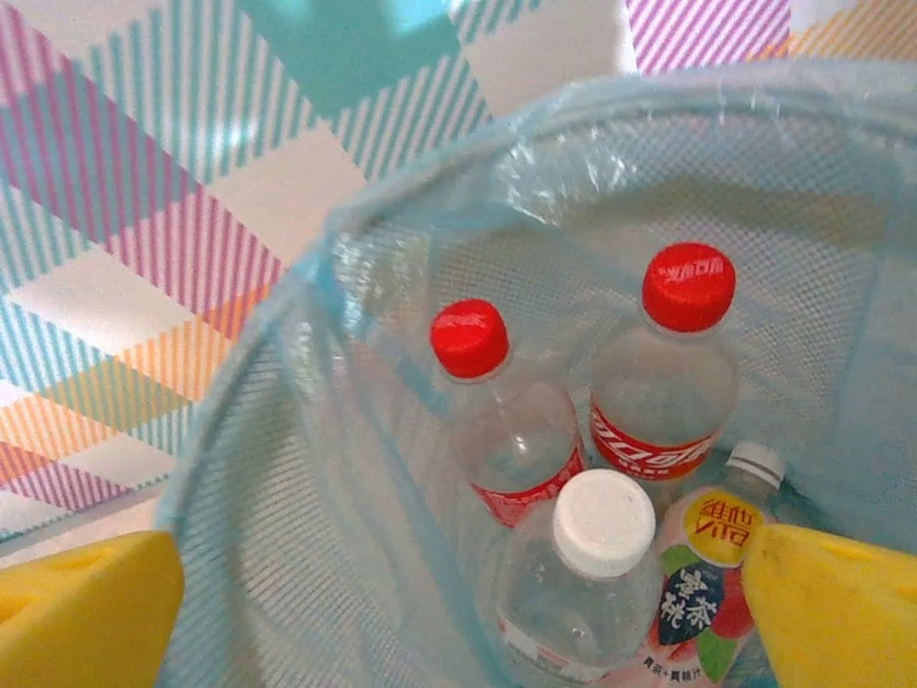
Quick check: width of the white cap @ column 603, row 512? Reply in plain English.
From the image, the width of the white cap @ column 603, row 512 is estimated at 3.1 cm.
